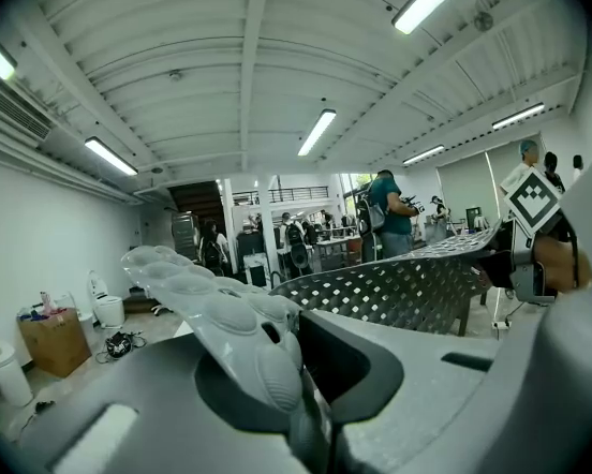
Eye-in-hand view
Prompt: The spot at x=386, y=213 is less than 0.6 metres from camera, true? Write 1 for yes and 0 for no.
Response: 0

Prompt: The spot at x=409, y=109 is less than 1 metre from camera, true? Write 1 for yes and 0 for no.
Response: 0

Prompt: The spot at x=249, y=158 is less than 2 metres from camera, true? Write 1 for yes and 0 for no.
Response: 0

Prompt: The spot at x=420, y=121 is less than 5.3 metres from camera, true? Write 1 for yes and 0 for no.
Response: 1

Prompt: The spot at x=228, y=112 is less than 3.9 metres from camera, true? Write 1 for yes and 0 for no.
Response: 1

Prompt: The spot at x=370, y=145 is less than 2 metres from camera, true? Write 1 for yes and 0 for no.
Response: 0

